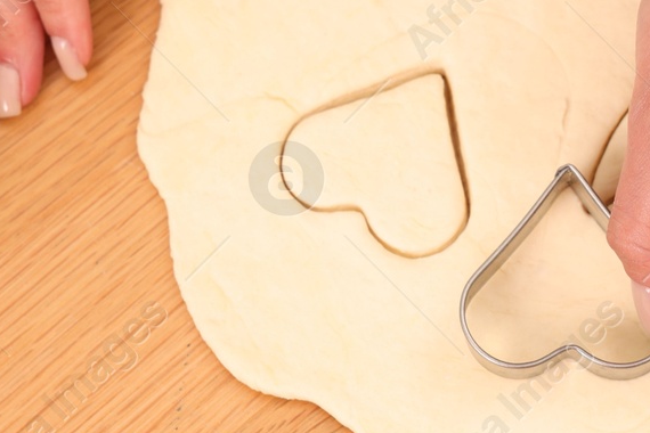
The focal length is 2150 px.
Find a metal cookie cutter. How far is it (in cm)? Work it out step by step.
Pixel: (569, 346)
Opposite edges: (554, 172), (566, 356)
Span in pixels = √((566 - 554)² + (356 - 172)²) = 184 px
Actual span ≈ 4.8 cm
Depth = focal length · actual span / span in pixels = 2150 · 4.8 / 184 = 56.1 cm
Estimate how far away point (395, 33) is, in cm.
59.1
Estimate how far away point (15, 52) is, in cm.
59.7
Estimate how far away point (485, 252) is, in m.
0.571
